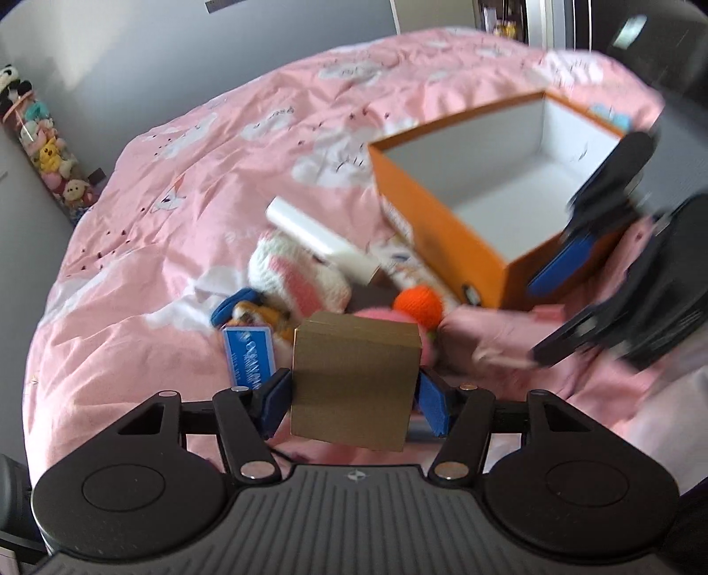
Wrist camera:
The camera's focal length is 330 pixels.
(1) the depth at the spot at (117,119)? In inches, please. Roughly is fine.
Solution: 57in
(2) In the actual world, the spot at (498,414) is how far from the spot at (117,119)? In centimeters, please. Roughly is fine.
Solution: 235cm
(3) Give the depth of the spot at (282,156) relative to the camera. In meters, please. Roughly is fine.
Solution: 0.49m
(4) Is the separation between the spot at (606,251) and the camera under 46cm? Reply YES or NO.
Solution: YES
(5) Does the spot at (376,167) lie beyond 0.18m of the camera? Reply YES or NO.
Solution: YES
